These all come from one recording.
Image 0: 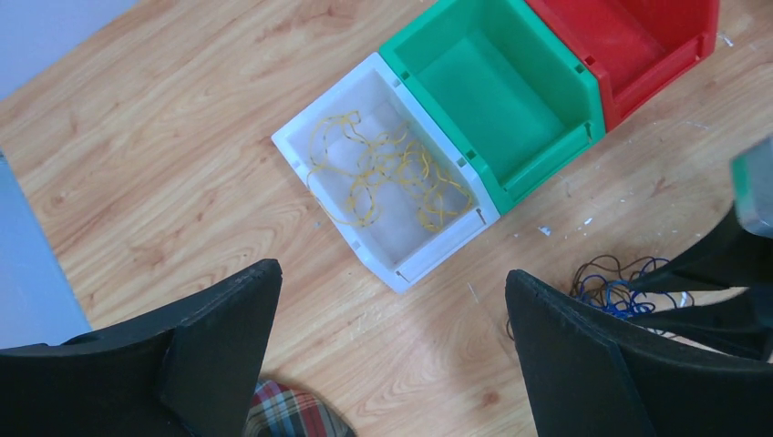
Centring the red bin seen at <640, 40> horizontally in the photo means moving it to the left.
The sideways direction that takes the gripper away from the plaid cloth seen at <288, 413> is right.
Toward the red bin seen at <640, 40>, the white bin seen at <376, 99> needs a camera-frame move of 26.1 centimeters to the right, 5.7 centimeters up and 1.1 centimeters back.
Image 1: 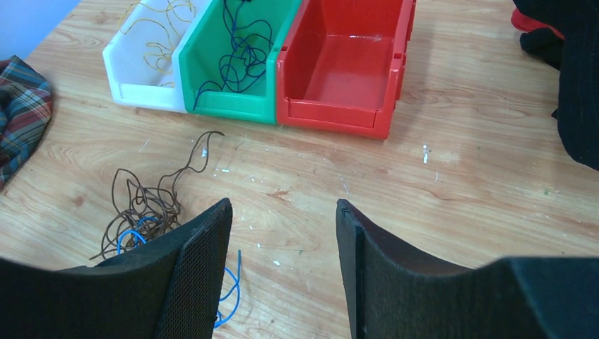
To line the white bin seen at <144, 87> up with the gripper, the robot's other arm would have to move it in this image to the right.
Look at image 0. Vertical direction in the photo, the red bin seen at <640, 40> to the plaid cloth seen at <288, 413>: down.
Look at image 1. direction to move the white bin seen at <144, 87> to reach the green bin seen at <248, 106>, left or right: right
